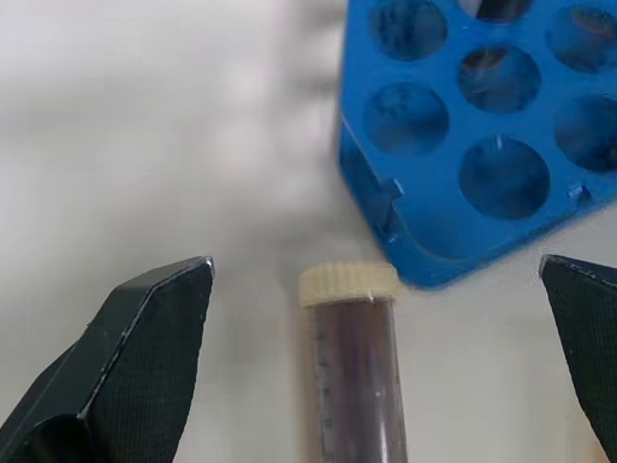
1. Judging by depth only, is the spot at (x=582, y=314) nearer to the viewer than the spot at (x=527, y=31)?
Yes.
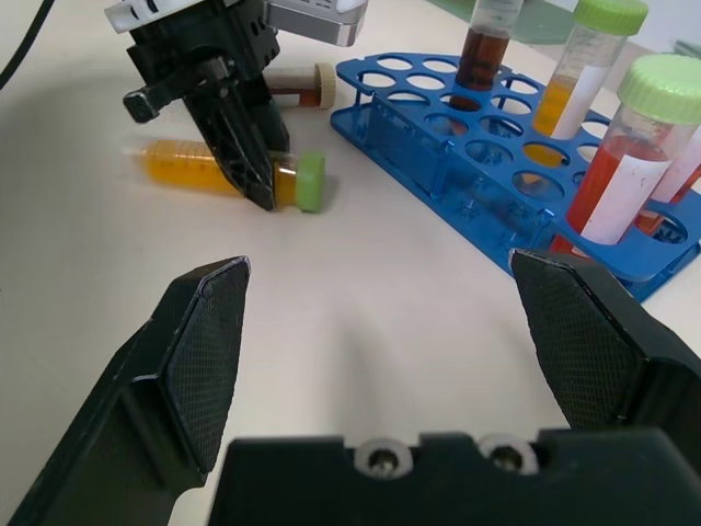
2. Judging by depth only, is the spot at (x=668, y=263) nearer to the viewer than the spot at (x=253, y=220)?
Yes.
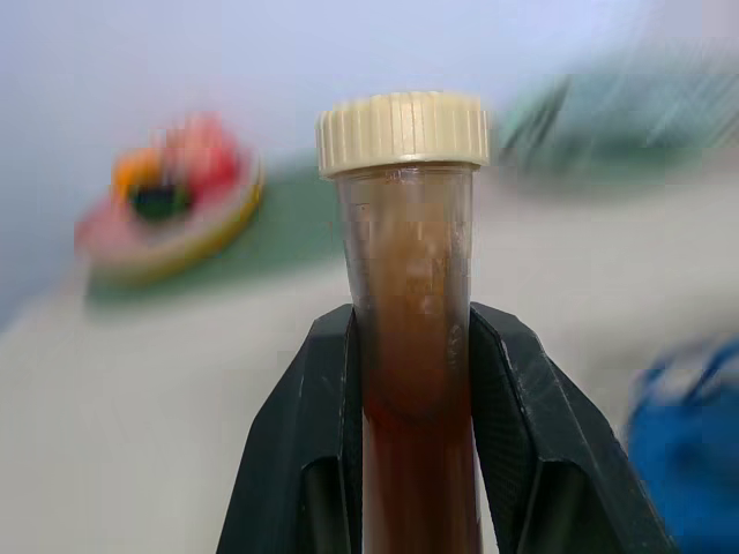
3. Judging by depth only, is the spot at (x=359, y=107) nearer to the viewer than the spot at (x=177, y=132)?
Yes.
